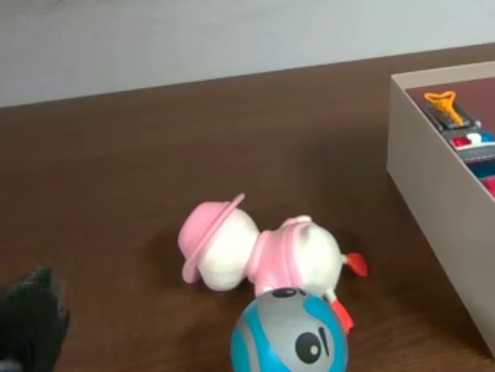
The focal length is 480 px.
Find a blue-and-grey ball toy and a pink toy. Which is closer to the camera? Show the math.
Blue-and-grey ball toy: at (288, 335), depth: about 22.0 cm
Pink toy: at (288, 258), depth: about 28.4 cm
Depths: 22.0 < 28.4
Closer to the camera: blue-and-grey ball toy
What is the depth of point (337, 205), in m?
0.389
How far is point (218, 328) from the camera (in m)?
0.292
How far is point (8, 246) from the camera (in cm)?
37.1
